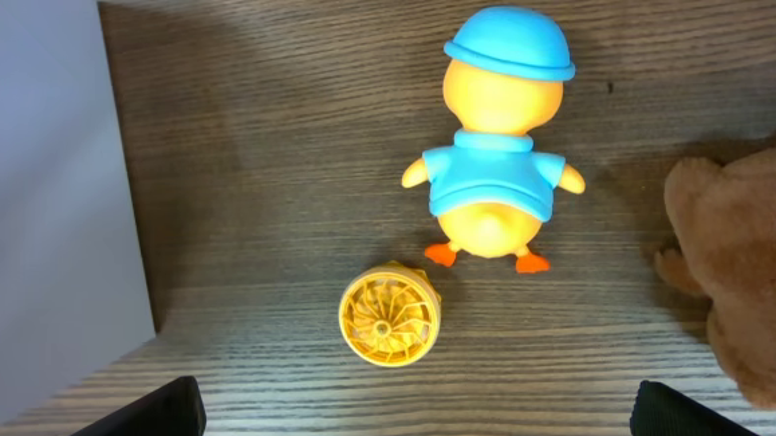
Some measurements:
Sweeping across the picture rightward, which of the yellow duck at pixel column 495, row 175 or the brown plush toy at pixel column 772, row 268 gets touched first? Format: JSON
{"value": "the yellow duck"}
Reading the image from its top edge downward, does the yellow duck at pixel column 495, row 175 come before the brown plush toy at pixel column 772, row 268? Format: JSON
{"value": "yes"}
If this picture were projected onto a screen, which side would the brown plush toy at pixel column 772, row 268 be on for the audience in front: left or right? Format: JSON
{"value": "right"}
If the yellow ribbed disc at pixel column 389, row 318 and the brown plush toy at pixel column 772, row 268 were towed in a line straight toward the camera, would the brown plush toy at pixel column 772, row 268 be in front? Format: JSON
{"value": "yes"}
If the yellow ribbed disc at pixel column 389, row 318 and the brown plush toy at pixel column 772, row 268 were towed in a line straight toward the camera, would the brown plush toy at pixel column 772, row 268 be in front? Format: JSON
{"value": "yes"}
